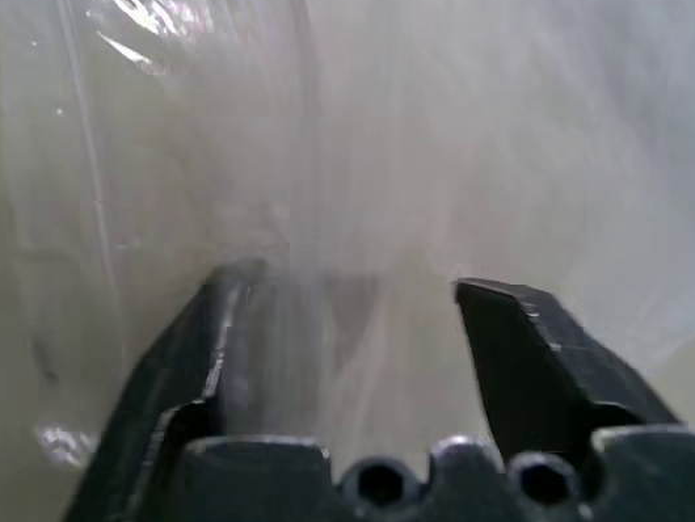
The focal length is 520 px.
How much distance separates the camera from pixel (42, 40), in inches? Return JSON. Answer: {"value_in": 3.7}
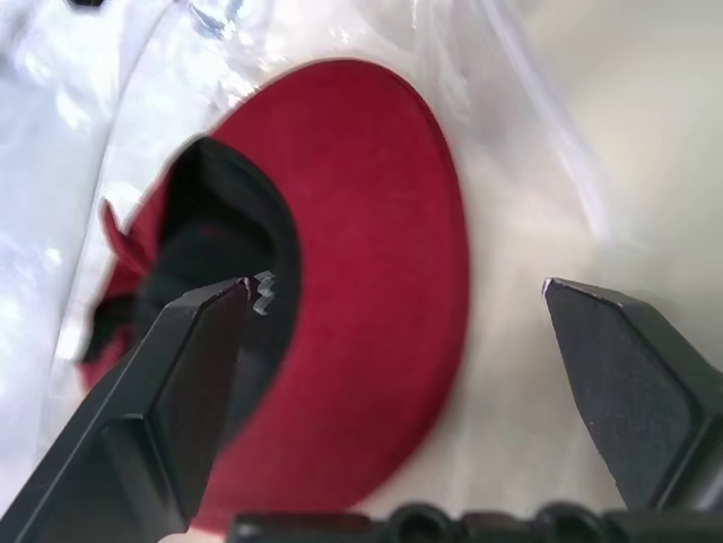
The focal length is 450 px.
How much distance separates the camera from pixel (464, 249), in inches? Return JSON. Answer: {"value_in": 5.0}
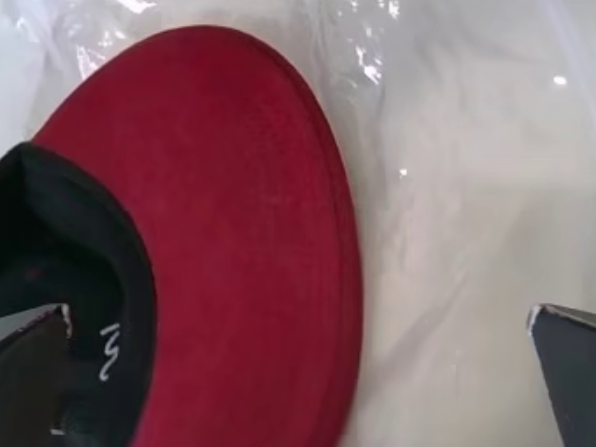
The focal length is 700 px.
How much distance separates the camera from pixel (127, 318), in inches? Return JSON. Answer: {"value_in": 7.8}
